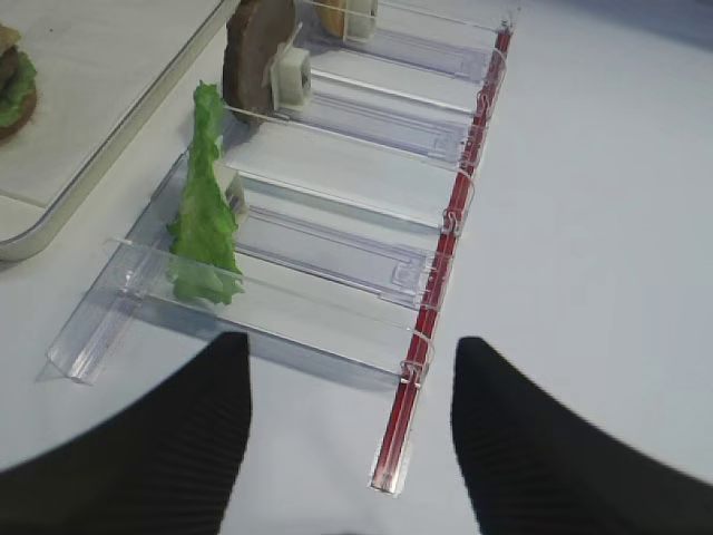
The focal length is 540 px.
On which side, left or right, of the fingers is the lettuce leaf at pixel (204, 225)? Left
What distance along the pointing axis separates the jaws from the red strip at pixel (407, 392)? 13.5 cm
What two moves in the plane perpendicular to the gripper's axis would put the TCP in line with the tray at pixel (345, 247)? Left: 0.7 cm, then down: 5.5 cm
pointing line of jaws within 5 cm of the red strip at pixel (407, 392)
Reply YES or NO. NO
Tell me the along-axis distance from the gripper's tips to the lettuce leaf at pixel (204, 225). 14.6 cm
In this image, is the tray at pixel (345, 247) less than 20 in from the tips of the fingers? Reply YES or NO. YES
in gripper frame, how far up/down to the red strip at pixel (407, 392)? Down: 10.7 cm
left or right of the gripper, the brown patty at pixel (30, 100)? Left
